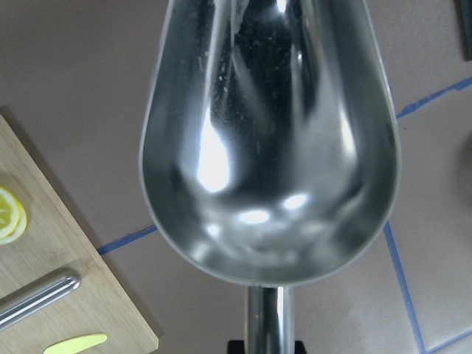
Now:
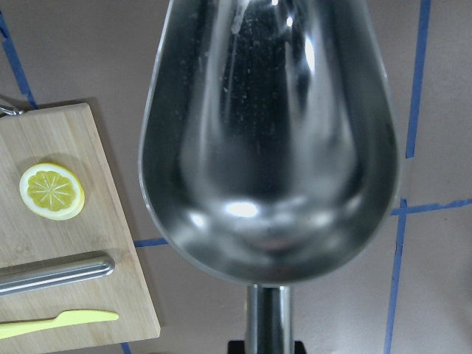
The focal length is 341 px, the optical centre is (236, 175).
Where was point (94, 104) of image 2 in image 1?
[7, 114]
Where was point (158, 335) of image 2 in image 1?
[156, 347]
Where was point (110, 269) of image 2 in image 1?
[77, 282]
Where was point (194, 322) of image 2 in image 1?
[191, 321]
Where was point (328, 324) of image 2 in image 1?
[332, 281]
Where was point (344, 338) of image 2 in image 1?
[355, 291]
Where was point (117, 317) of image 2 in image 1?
[106, 338]
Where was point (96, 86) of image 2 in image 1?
[3, 93]
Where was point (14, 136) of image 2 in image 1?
out of view
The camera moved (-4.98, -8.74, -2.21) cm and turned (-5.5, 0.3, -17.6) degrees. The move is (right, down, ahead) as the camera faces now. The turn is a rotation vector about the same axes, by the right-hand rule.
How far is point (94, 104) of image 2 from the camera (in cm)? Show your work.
In image 1: (7, 114)
Lens distortion: small
With the camera's turn undone = (7, 114) rotated by (5.5, -0.3, 17.6) degrees = (32, 10)
Parallax in y = 10 - 104 = -94 px
Pixels from centre = 10 - 175 = -165 px
Depth = (focal length · move down - pixels from centre · move ahead) / parallax = (341 · (-8.74) - (-165) · (-2.21)) / (-94) = (-2980.34 - 364.65) / (-94) = -3344.99 / (-94) = 35.6 cm
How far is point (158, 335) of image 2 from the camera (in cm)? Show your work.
In image 1: (156, 347)
Lens distortion: small
With the camera's turn undone = (156, 347) rotated by (5.5, -0.3, 17.6) degrees = (116, 278)
Parallax in y = 278 - 335 = -57 px
Pixels from centre = 278 - 175 = 103 px
Depth = (focal length · move down - pixels from centre · move ahead) / parallax = (341 · (-8.74) - 103 · (-2.21)) / (-57) = (-2980.34 - (-227.63)) / (-57) = -2752.71 / (-57) = 48.3 cm
